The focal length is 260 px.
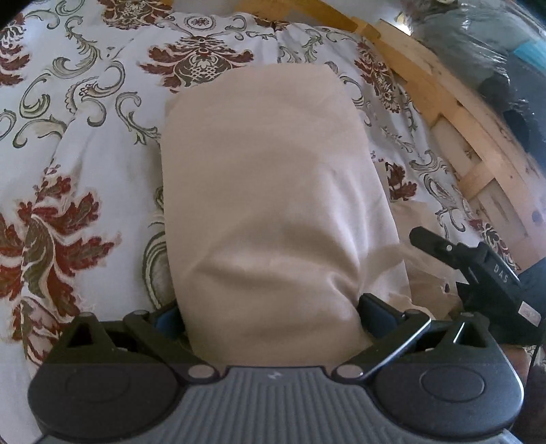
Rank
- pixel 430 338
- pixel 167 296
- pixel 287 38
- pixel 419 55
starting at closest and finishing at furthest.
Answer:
1. pixel 430 338
2. pixel 167 296
3. pixel 287 38
4. pixel 419 55

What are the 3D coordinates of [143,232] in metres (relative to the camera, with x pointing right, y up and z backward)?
(-0.084, 0.003, -0.148)

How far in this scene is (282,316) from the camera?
0.109 meters

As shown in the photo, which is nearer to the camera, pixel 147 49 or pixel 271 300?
pixel 271 300

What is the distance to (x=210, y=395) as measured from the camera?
5.0 centimetres

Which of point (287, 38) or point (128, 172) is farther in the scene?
point (287, 38)

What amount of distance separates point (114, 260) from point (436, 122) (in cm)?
65.1

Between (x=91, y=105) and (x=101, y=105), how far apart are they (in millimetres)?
10

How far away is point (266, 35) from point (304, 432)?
518 millimetres

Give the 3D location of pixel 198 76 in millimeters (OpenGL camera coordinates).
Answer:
(-98, 204, -264)

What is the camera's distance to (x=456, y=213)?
0.321 m

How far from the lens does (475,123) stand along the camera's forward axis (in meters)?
0.382

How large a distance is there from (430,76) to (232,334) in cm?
67.3

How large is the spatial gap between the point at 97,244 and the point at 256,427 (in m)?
0.142

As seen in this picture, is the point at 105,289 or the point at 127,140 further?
the point at 127,140

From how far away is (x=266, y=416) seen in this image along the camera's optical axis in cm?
4.5

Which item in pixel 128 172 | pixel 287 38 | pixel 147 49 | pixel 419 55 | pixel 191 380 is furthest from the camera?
pixel 419 55

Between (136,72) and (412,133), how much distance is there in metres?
0.502

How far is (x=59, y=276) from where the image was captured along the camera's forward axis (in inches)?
4.29

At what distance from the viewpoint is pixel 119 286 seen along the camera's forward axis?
0.403 ft

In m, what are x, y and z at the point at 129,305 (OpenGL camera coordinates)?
(-0.081, -0.038, -0.120)

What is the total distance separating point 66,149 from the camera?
0.459 ft

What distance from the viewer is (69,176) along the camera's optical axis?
5.29 inches
